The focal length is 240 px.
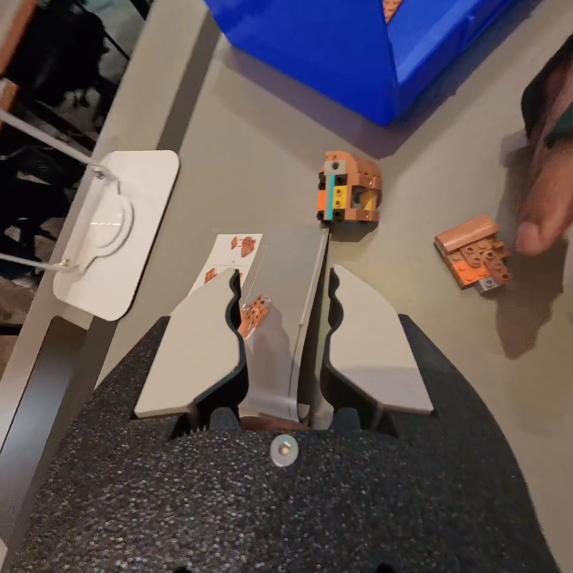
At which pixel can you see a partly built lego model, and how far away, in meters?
[349,190], 0.176 meters

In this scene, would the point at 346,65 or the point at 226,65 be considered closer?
the point at 346,65

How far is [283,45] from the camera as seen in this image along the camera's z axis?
0.228 m

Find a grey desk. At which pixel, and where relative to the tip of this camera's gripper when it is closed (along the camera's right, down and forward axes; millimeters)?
[257, 161], offset (-31, -127, 119)

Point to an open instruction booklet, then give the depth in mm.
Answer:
(279, 257), 214 mm

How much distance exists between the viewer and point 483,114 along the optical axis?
19.0cm

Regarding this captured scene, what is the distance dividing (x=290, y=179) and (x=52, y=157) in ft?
6.339

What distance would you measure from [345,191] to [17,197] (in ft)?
6.866

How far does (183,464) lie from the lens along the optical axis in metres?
0.048

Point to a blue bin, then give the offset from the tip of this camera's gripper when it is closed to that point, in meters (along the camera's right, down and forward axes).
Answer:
(341, 46), offset (0.040, -0.163, 0.028)

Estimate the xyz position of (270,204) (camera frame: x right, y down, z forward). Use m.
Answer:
(-0.016, -0.084, 0.245)

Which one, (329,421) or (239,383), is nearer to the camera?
(239,383)

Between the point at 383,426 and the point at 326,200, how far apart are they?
0.159m

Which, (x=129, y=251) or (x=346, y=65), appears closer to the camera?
(x=346, y=65)

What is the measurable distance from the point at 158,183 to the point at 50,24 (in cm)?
168.8

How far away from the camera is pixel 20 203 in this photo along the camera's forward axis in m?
1.438

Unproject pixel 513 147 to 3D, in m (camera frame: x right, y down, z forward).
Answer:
(0.168, -0.103, 0.178)

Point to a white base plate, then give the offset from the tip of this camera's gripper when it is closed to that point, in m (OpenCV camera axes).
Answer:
(124, 229), offset (-0.205, -0.063, 0.161)

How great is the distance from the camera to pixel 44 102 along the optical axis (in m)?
1.468

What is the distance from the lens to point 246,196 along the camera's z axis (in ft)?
0.845

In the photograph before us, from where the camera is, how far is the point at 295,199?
0.236 m

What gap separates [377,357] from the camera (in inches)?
2.93
